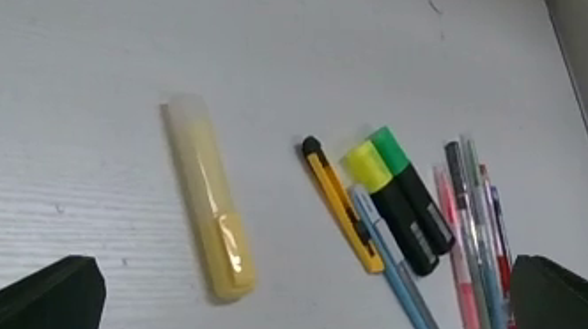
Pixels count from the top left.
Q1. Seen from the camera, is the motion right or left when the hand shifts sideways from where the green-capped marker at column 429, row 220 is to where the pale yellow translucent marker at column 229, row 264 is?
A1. left

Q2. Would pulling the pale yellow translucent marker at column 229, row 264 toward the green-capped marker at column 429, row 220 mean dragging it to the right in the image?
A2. yes

